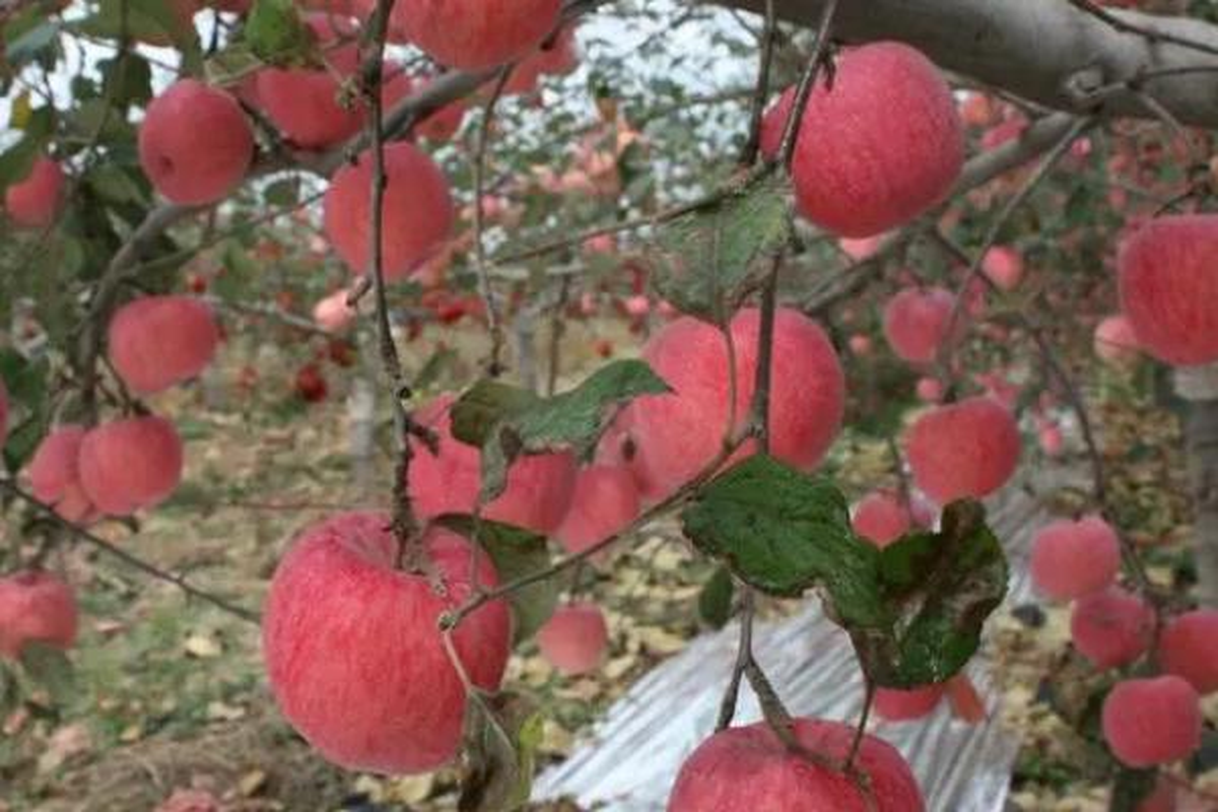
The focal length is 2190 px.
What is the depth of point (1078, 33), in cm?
100.7
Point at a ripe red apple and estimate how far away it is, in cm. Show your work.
Location: (378, 644)
Opposite edges: (335, 516), (419, 772)
Apparent size = √((419 − 335)² + (772 − 516)²) = 269 px
Physical size ≈ 9.0 cm
Distance = focal length × physical size / apparent size = 2190 × 9.0 / 269 = 73.3 cm
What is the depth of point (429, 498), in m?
0.92
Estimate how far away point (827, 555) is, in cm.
63.8
